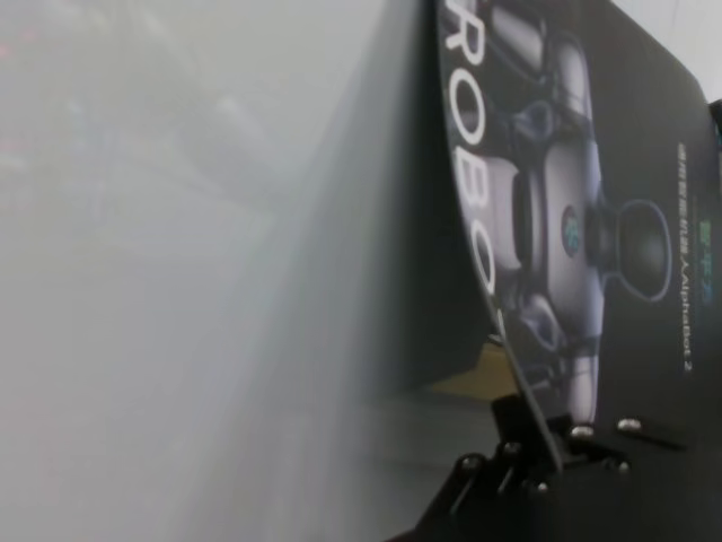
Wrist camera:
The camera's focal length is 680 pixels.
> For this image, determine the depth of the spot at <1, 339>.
From where the picture was taken, the spot at <1, 339> is about 7.5in away.
